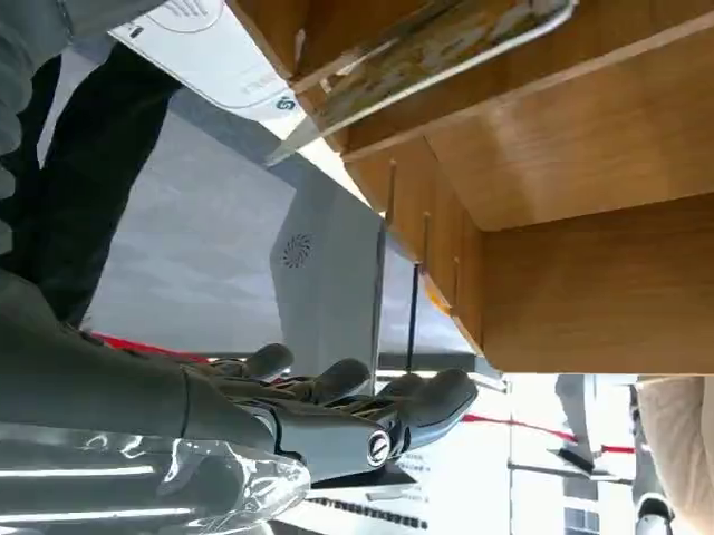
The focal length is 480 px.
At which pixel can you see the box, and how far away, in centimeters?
(639, 280), 17.6 centimeters

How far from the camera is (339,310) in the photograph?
119.0 centimetres

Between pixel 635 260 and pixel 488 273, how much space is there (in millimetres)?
55

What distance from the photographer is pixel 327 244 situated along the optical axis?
47.20 inches

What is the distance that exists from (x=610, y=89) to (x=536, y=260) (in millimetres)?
71

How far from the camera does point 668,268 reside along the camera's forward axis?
17.2cm

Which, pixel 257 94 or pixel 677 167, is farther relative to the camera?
pixel 257 94

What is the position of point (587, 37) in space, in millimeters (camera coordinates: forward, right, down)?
(105, 49, -49)

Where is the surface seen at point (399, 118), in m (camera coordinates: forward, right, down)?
(0.136, 0.012, -0.042)

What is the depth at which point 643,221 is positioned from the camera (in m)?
0.182

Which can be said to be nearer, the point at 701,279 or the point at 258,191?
the point at 701,279

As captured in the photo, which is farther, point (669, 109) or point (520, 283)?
point (520, 283)

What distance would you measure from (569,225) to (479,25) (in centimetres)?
14.2

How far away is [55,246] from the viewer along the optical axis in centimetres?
83.2

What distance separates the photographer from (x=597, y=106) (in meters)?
0.159

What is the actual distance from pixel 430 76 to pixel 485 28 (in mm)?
13

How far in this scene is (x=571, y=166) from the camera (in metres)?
0.179

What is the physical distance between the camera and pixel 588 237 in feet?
0.629
